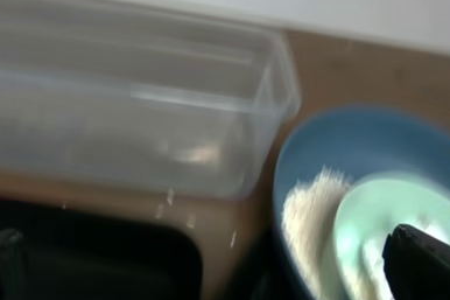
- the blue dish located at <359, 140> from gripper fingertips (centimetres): 25.1
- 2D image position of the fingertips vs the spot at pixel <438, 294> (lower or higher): higher
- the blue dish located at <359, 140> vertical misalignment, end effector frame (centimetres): down 8.5
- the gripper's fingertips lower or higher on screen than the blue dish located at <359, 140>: lower
